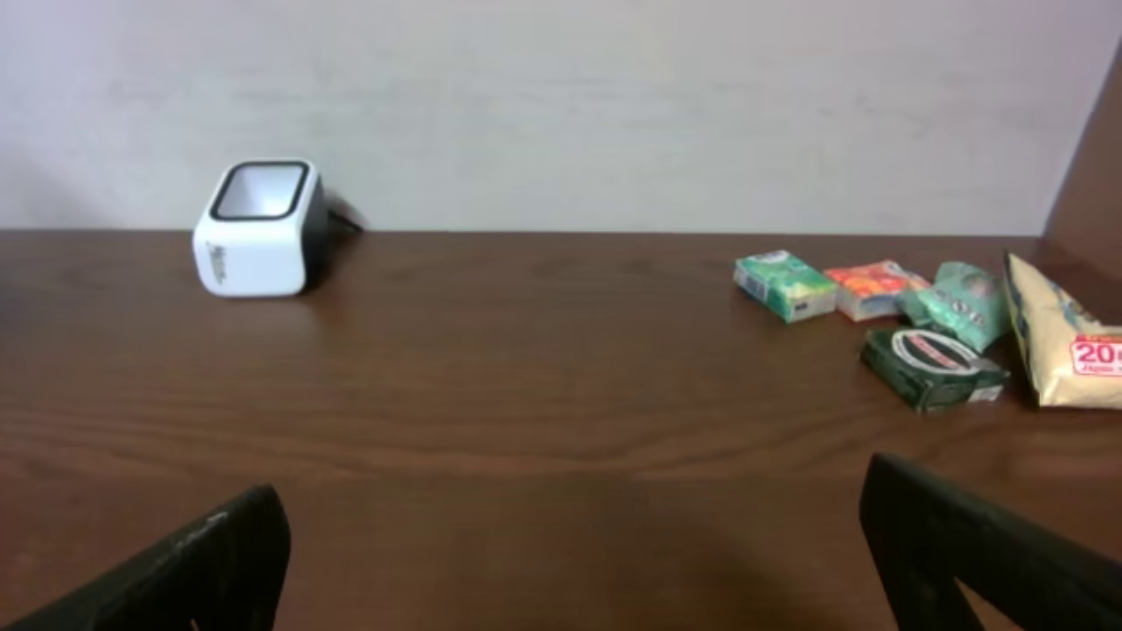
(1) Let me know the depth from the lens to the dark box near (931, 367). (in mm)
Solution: 380
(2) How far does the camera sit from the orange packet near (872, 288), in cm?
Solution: 46.7
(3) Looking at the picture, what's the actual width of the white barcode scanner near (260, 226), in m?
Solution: 0.110
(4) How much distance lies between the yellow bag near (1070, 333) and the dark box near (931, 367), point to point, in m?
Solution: 0.089
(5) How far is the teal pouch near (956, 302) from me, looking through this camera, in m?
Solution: 0.433
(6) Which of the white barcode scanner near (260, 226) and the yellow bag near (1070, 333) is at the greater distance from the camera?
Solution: white barcode scanner
